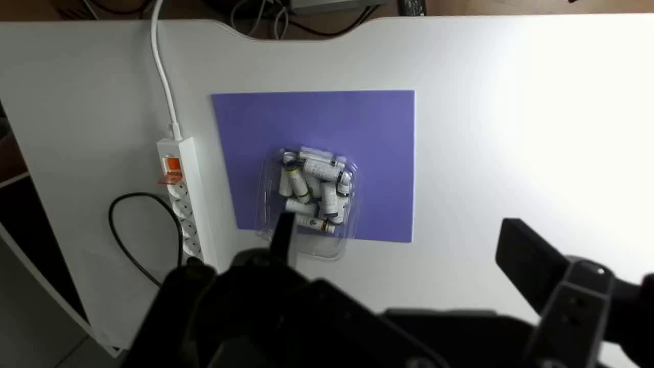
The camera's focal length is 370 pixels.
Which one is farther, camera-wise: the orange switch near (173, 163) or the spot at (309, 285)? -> the orange switch near (173, 163)
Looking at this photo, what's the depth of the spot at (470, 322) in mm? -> around 93 mm
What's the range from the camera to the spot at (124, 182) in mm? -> around 747 mm
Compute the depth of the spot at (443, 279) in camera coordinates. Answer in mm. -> around 671 mm
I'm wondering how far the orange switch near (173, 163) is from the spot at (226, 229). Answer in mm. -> around 166 mm
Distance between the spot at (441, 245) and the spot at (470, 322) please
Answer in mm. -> around 575 mm
